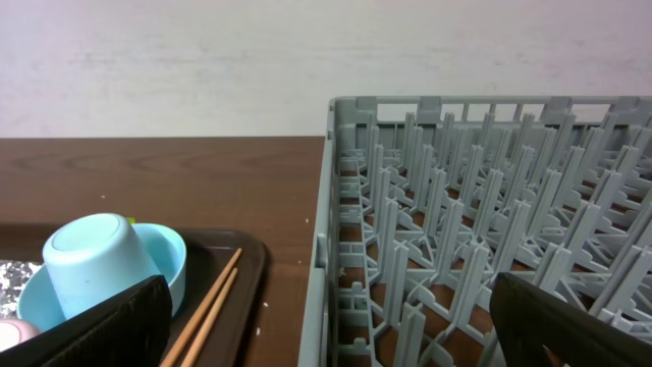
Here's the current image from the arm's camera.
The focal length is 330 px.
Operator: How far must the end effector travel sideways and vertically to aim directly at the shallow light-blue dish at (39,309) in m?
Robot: left by 0.217 and down by 0.121
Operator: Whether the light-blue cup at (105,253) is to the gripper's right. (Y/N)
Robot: N
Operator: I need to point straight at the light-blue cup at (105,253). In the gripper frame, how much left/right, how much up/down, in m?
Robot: left by 0.155 and down by 0.072
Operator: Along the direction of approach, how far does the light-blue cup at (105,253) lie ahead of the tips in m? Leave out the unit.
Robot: 0.118
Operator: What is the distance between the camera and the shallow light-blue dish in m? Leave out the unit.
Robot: 0.250
